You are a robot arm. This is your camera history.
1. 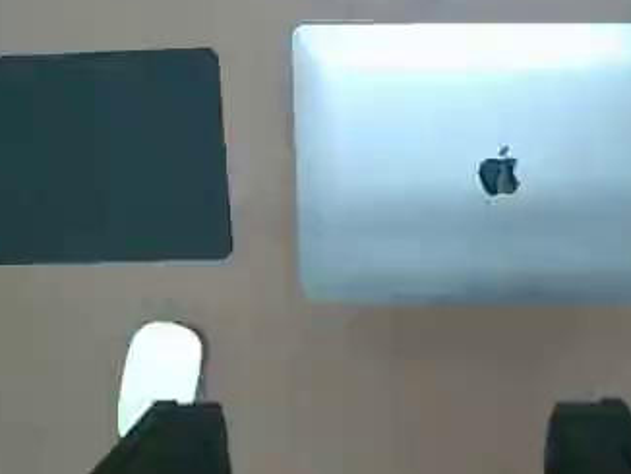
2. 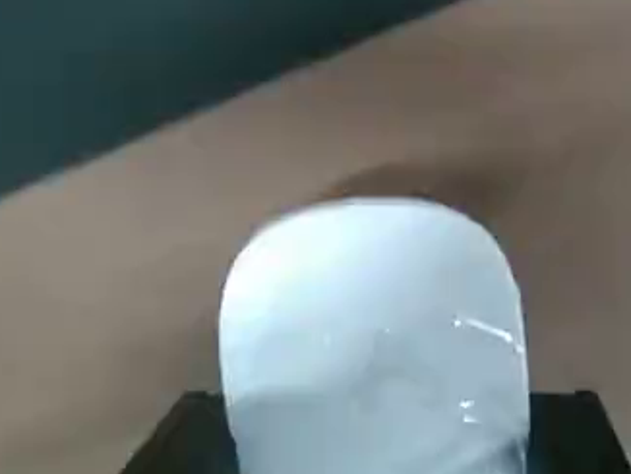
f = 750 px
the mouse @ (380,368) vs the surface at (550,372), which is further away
The surface at (550,372).
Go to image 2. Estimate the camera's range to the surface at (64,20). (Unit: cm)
~17.2cm.
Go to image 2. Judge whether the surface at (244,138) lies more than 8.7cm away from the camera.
Yes.
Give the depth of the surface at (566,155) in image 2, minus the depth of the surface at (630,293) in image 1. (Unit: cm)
-38.1cm.
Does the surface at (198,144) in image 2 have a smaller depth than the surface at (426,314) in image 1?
Yes.
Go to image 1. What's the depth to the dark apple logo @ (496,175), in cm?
~54.3cm.
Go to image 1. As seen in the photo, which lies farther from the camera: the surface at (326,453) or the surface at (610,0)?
The surface at (326,453).
